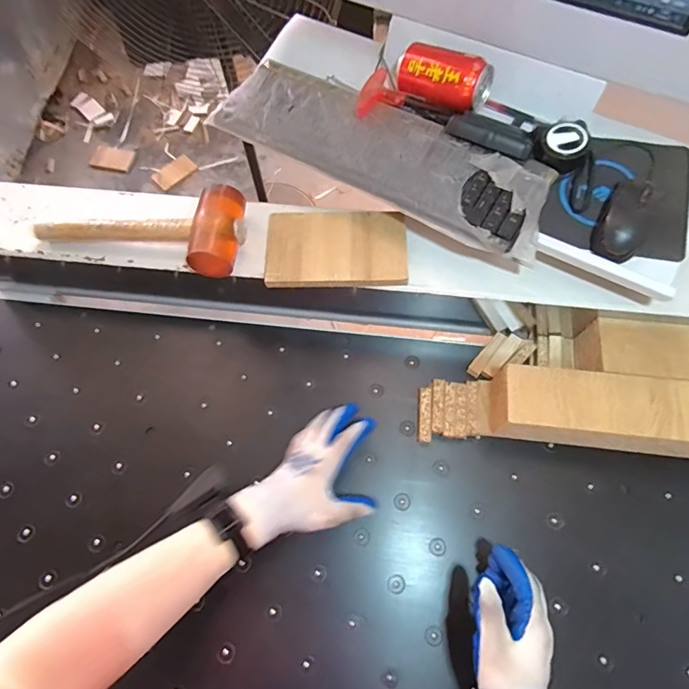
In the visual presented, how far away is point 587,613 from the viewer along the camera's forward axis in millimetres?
551

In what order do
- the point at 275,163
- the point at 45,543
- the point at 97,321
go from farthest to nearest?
1. the point at 275,163
2. the point at 97,321
3. the point at 45,543

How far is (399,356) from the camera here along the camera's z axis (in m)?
0.675

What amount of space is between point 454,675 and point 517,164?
60.8 centimetres

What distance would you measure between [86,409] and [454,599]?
569mm

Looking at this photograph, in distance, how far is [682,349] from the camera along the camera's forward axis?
0.571m

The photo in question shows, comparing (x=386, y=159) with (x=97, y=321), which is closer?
(x=386, y=159)

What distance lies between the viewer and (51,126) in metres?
2.264

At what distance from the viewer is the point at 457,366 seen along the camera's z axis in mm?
666

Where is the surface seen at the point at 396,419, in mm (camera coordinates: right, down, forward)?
(73, 106, 643)

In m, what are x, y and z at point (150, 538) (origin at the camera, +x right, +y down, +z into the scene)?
(-0.212, 0.213, 0.502)

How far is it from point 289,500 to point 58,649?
0.236 meters

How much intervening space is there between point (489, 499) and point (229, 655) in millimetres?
374

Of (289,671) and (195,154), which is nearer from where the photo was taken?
(289,671)

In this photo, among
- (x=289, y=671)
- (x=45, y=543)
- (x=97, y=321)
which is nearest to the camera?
(x=289, y=671)

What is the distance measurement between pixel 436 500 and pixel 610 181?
46.4cm

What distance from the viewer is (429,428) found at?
621mm

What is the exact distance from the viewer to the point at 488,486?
608 millimetres

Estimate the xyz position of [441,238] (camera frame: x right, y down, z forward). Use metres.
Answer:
(0.128, -0.140, 0.605)

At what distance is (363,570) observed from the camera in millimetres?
581

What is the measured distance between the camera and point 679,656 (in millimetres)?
532

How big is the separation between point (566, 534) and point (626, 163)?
0.474m
